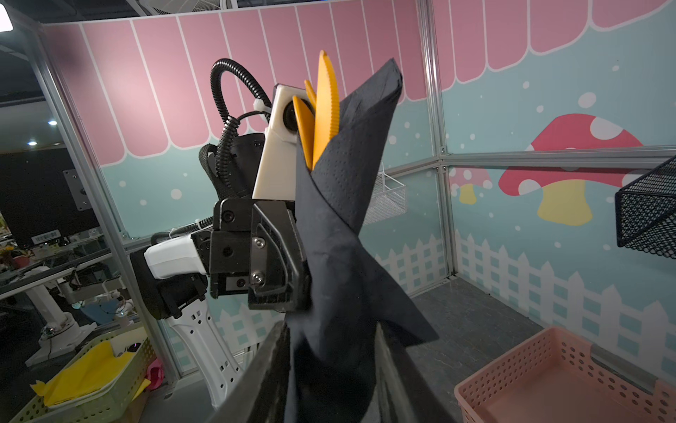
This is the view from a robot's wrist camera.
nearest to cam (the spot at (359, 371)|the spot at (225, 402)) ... The spot at (225, 402).
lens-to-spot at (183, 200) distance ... 67 cm.
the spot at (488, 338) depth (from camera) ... 62 cm.
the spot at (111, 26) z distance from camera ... 57 cm.
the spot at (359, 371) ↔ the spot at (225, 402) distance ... 5 cm.
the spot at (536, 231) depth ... 62 cm.
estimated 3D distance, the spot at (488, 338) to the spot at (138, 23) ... 117 cm.
